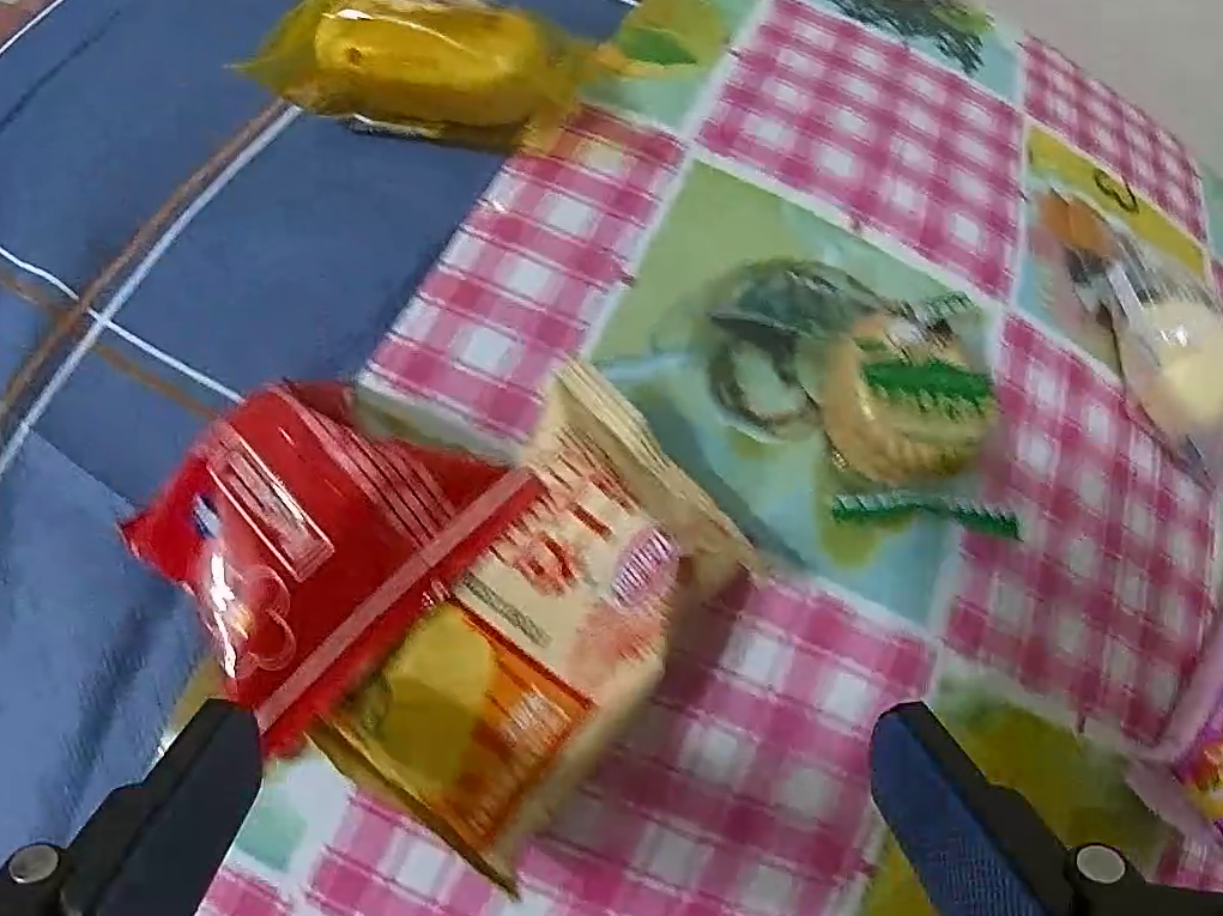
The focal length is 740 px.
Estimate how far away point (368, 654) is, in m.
0.134
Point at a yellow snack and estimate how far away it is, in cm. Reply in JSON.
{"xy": [374, 52], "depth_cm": 18.9}
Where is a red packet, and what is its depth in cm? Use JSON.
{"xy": [314, 538], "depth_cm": 13.1}
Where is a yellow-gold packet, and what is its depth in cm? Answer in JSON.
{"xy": [507, 690], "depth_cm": 14.0}
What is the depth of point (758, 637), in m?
0.177
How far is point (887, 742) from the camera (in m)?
0.102
